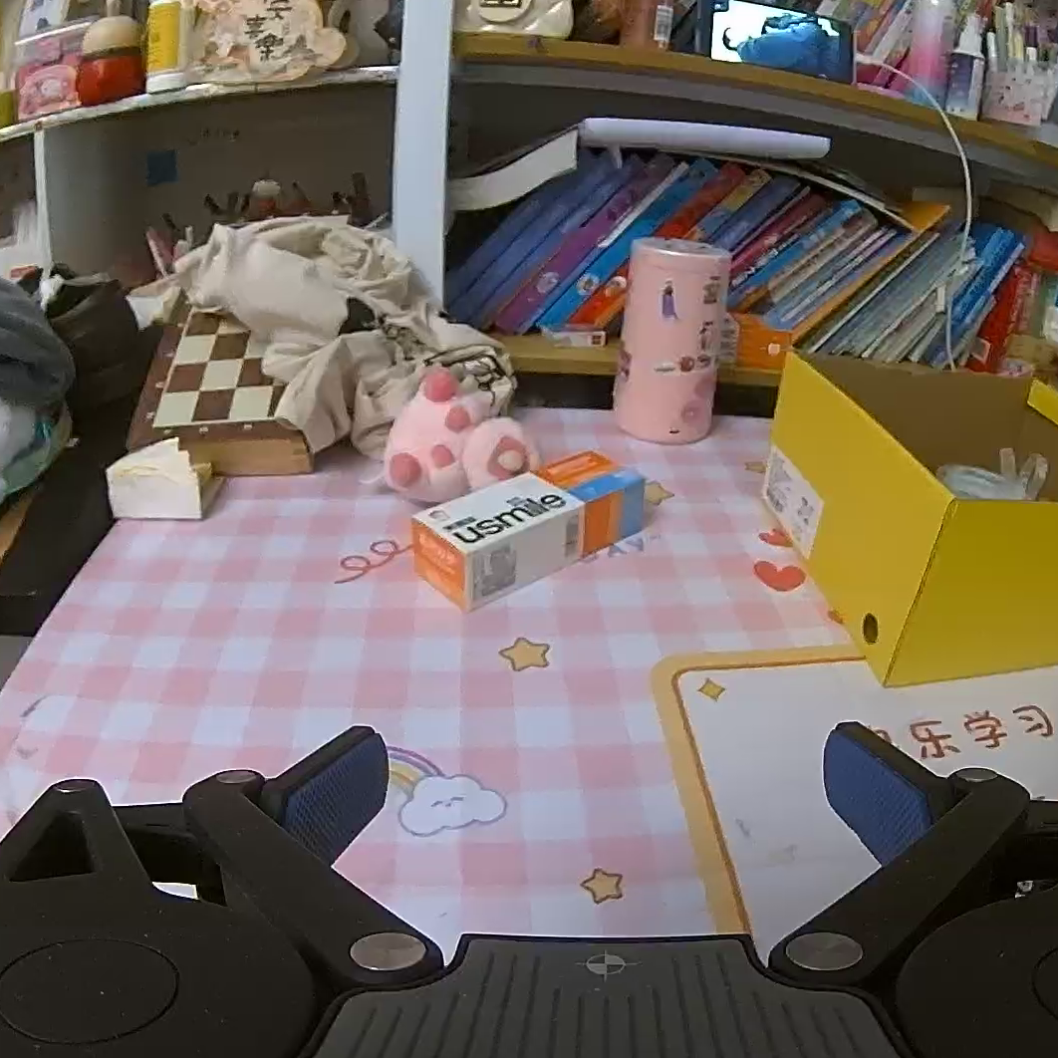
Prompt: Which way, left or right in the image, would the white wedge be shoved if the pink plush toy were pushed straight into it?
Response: left

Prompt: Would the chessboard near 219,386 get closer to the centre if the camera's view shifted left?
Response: yes

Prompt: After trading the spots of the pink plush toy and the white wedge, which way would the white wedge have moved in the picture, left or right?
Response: right

